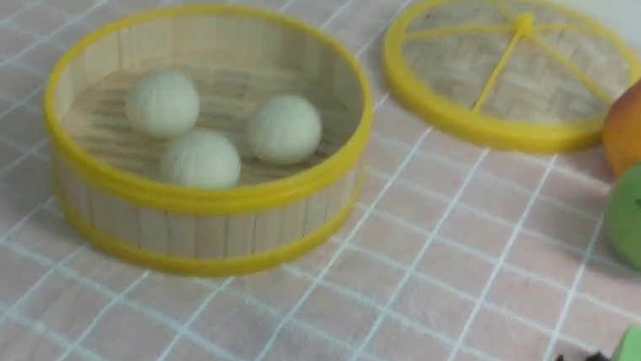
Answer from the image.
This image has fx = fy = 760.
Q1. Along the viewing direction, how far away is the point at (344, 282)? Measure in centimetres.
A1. roughly 48.8 centimetres

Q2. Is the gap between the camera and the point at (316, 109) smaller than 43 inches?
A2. yep

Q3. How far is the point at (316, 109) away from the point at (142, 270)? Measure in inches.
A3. roughly 7.2 inches

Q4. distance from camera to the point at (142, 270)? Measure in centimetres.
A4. roughly 48.2 centimetres

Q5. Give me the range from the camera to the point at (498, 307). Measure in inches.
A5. roughly 19.0 inches

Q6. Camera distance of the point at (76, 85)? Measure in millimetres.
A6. roughly 554 millimetres

